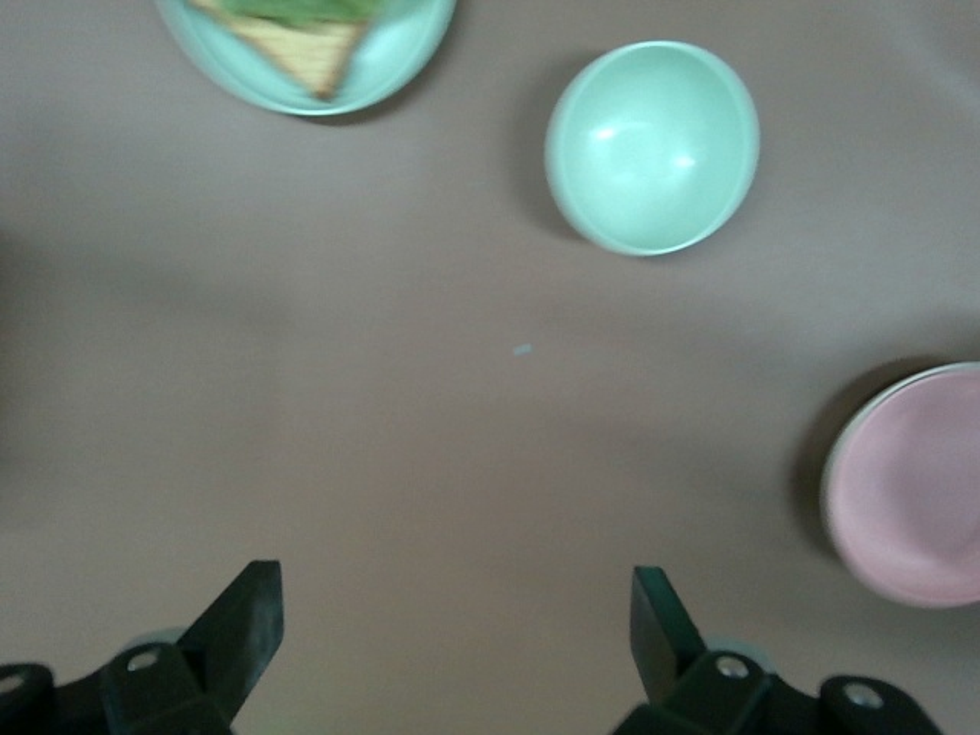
Question: How far are the fingers' ends from the blue plate at pixel <403, 37>?
Answer: About 39.3 cm

